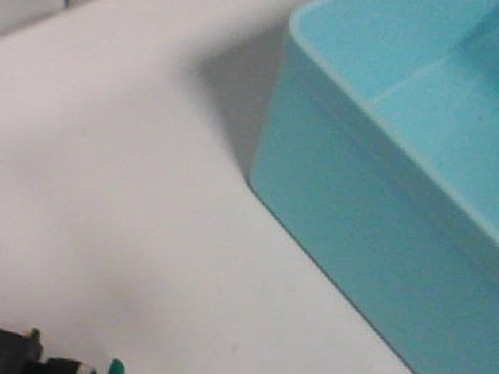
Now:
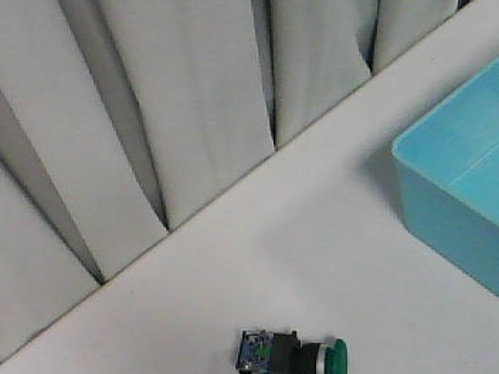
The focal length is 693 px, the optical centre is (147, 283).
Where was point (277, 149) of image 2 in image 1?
[68, 5]
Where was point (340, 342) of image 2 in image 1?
[118, 365]
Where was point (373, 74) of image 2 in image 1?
out of view
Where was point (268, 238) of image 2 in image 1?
[25, 150]
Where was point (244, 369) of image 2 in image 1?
out of view
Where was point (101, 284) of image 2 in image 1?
out of view
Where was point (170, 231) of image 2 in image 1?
out of view
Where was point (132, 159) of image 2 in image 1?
out of view
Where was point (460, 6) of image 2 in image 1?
out of view
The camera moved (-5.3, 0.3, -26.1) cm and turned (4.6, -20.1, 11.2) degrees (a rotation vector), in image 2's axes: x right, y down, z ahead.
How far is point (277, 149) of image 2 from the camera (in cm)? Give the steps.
In image 1: (68, 5)
Lens distortion: small
Corrected for the turn = (68, 5) rotated by (-4.6, 20.1, -11.2) degrees = (265, 62)
Shift in y = 62 − 149 = -87 px
Pixels from centre = 62 − 283 = -221 px
Depth = (focal length × move down − pixels from centre × move ahead) / shift = (693 × 0.3 − (-221) × (-26.1)) / (-87) = (207.9 − 5768.1) / (-87) = -5560.2 / (-87) = 63.9 cm
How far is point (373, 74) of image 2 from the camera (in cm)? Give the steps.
In image 1: out of view, so can't triangulate
Depth ≈ 64.9 cm
